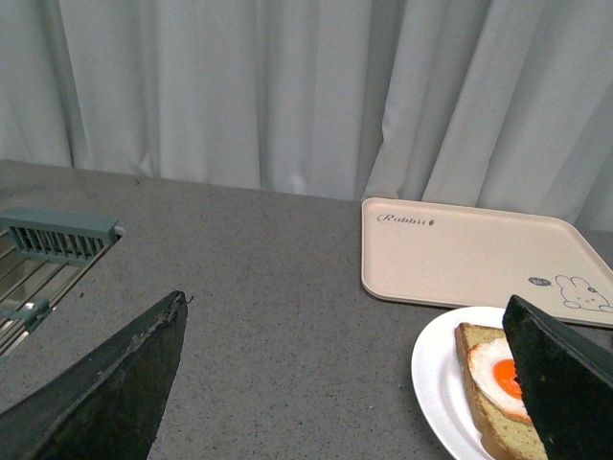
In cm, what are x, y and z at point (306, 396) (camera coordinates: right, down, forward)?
(0.1, 15.9, 37.7)

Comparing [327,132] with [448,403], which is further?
[327,132]

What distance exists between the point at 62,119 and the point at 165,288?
47.2cm

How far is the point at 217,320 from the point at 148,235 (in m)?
0.226

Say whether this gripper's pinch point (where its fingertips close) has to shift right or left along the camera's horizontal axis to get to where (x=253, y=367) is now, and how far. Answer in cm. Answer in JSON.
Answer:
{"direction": "left", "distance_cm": 6.6}

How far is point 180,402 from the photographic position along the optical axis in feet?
1.189

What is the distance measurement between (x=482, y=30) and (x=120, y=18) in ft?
1.811

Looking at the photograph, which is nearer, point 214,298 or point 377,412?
point 377,412

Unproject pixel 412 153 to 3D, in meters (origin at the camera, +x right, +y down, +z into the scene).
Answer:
(0.183, -0.141, 0.659)

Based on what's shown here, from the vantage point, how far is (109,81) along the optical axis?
655 millimetres

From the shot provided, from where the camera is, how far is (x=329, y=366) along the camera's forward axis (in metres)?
0.408

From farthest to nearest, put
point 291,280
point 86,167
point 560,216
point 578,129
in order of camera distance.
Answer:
1. point 86,167
2. point 560,216
3. point 578,129
4. point 291,280

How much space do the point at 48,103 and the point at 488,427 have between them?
2.776 feet

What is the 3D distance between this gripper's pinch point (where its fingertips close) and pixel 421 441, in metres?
0.312

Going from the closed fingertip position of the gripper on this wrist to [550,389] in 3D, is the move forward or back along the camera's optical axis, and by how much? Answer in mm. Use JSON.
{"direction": "back", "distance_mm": 20}

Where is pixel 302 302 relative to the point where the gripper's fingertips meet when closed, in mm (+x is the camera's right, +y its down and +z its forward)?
(-16, 67, 386)

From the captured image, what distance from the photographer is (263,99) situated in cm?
65.0

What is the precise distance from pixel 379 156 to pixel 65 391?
63.2cm

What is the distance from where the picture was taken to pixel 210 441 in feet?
1.096

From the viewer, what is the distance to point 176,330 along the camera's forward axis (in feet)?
0.301

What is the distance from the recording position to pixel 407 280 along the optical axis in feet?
1.755

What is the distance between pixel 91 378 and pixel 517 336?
0.306ft

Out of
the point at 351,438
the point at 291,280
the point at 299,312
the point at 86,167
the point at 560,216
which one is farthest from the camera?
the point at 86,167

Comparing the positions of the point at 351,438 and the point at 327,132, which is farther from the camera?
the point at 327,132

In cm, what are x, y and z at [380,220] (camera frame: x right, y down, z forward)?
(12.9, -2.5, 66.7)

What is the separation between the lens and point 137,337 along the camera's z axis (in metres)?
0.078

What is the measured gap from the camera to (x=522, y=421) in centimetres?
33.5
